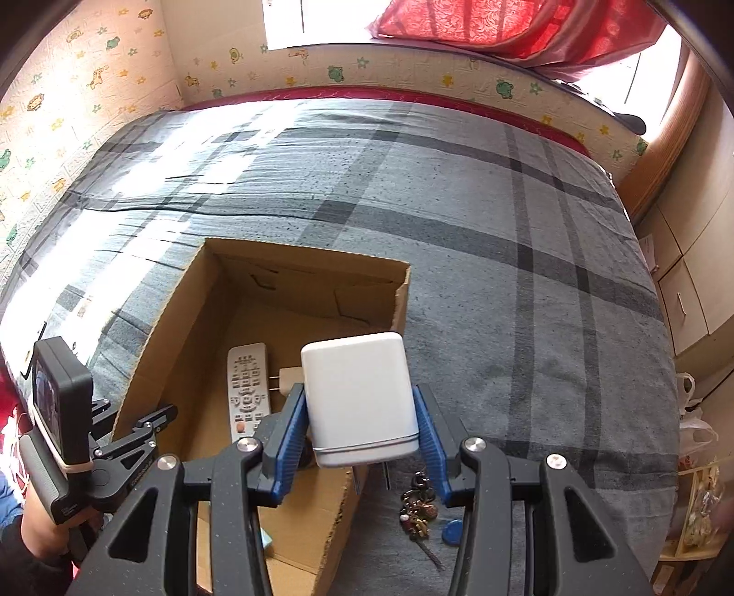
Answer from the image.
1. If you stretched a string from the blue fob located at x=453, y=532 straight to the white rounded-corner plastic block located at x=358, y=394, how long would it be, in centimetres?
Around 22.9 cm
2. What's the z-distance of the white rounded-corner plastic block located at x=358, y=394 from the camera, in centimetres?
Around 10.2 cm
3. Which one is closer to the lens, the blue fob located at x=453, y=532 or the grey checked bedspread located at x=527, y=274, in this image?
The blue fob
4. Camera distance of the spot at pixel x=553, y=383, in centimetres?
Around 27.9 cm
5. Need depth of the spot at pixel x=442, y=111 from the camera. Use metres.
Around 0.612 m
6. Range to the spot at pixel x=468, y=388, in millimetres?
Around 285 mm
